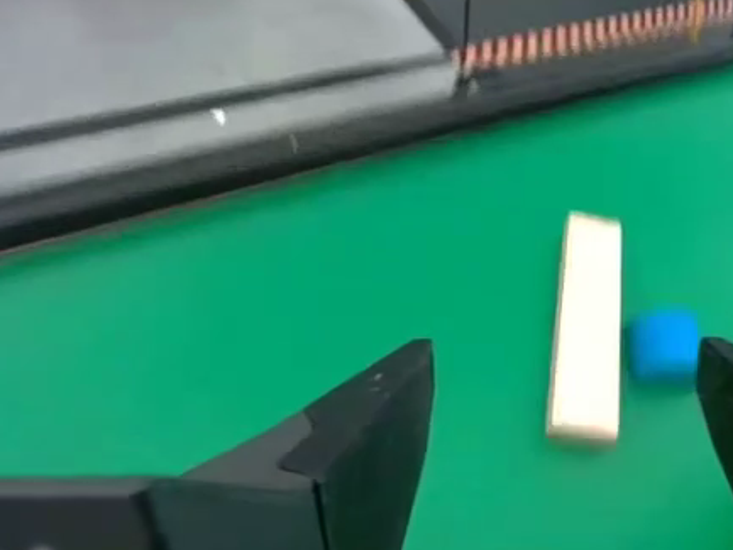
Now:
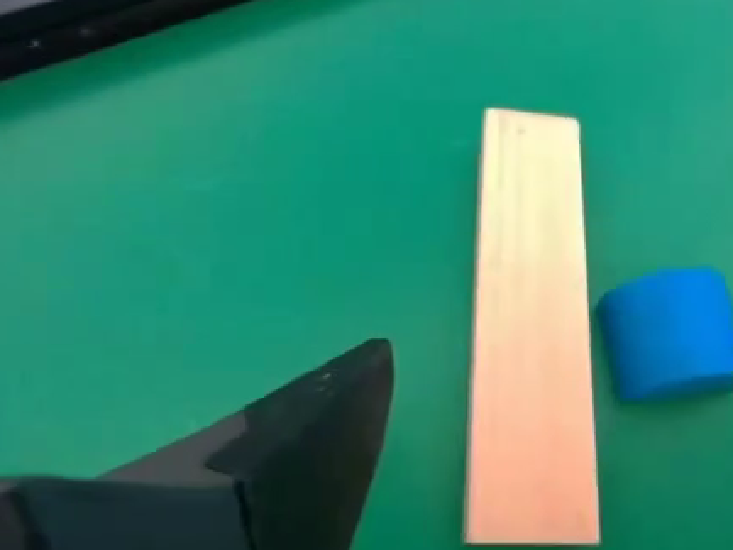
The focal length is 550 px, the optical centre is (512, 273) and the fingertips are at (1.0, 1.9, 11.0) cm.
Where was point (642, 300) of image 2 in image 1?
[653, 325]
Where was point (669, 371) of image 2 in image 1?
[664, 365]
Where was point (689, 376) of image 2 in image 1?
[675, 370]
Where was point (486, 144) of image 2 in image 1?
[568, 232]
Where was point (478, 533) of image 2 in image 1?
[556, 420]
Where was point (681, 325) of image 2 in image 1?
[673, 340]
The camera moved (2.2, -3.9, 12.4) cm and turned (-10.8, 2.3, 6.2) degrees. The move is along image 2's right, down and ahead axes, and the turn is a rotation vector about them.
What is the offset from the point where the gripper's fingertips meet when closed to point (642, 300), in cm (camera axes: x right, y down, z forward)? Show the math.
Same point in image 1: (653, 325)
Lens distortion: small
Without the rotation = (653, 325) rotated by (10.8, -2.3, -6.2) degrees = (629, 207)
Parallax in y = 207 - 300 = -93 px
Pixels from centre = 207 - 273 = -66 px
Depth = (focal length * move down - pixels from centre * move ahead) / parallax = (550 * (-3.9) - (-66) * 12.4) / (-93) = (-2145 - (-818.4)) / (-93) = -1326.6 / (-93) = 14.3 cm
Right of the camera = (x - centre x) * depth / focal length = (642 - 512) * 14.3 / 550 = 3.4 cm
Down from the camera = (y - centre y) * depth / focal length = (300 - 273) * 14.3 / 550 = 0.7 cm
Offset = (right, down, depth) - fingertips = (3.4, 0.7, 14.3) - (1.0, 1.9, 11.0) = (2.4, -1.2, 3.3) cm
Between the fingers? no
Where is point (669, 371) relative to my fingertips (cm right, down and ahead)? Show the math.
Same point in image 1: (664, 365)
Lens distortion: small
Without the rotation = (664, 365) rotated by (10.8, -2.3, -6.2) degrees = (642, 245)
Parallax in y = 245 - 371 = -126 px
Pixels from centre = 245 - 273 = -28 px
Depth = (focal length * move down - pixels from centre * move ahead) / parallax = (550 * (-3.9) - (-28) * 12.4) / (-126) = (-2145 - (-347.2)) / (-126) = -1797.8 / (-126) = 14.3 cm
Right of the camera = (x - centre x) * depth / focal length = (669 - 512) * 14.3 / 550 = 4.1 cm
Down from the camera = (y - centre y) * depth / focal length = (371 - 273) * 14.3 / 550 = 2.5 cm
Offset = (right, down, depth) - fingertips = (4.1, 2.5, 14.3) - (1.0, 1.9, 11.0) = (3.1, 0.6, 3.3) cm
Between the fingers? no
